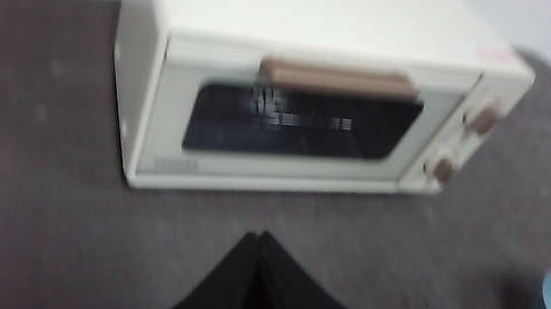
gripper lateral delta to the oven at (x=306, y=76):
0.037 m right
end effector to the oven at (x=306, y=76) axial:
0.268 m
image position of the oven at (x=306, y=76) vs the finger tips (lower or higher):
higher
